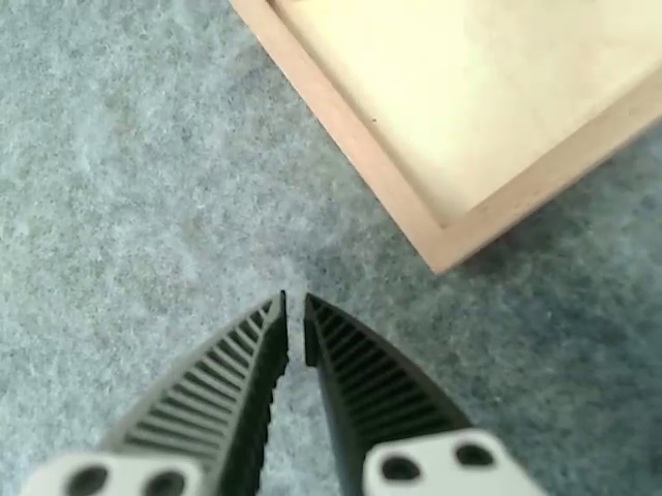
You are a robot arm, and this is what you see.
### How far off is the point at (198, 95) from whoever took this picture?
approximately 5.6 inches

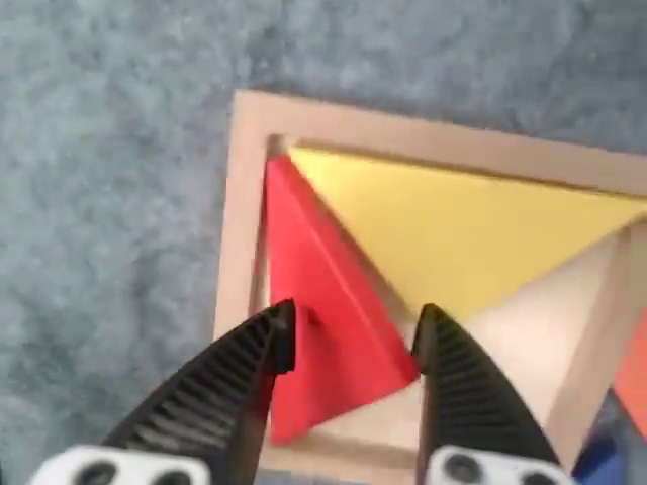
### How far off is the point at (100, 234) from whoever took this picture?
approximately 6.1 inches

